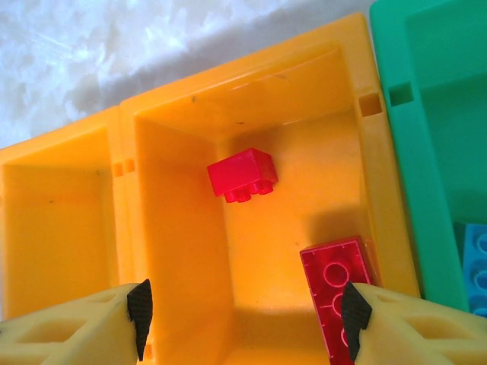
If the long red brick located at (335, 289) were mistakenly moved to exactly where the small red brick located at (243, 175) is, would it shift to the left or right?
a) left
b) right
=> a
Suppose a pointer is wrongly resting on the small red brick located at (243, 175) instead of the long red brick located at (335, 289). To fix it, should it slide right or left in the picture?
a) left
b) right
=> b
